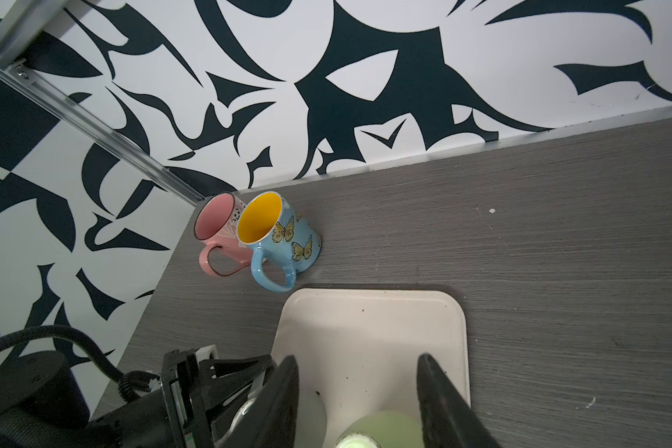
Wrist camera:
(1) tool tip to the cream plastic tray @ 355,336, distance please
Reply in plain English.
Solution: From the end effector fingertips to the cream plastic tray it is 28.1 cm.
(2) From the wrist camera, does the pink mug @ 209,221 show up left or right of the gripper? Reply in plain English.
Solution: Measured against the claw, the pink mug @ 209,221 lies left.
(3) In the direction the fingers point, how far is the pink mug @ 209,221 ahead of the jaws? Reply in plain English.
Solution: The along-axis distance from the fingertips to the pink mug @ 209,221 works out to 33.6 cm.
(4) How far should the end effector advance along its axis to be level with the blue butterfly-print mug @ 274,230? Reply in plain English.
Solution: The along-axis distance from the fingertips to the blue butterfly-print mug @ 274,230 works out to 25.5 cm.
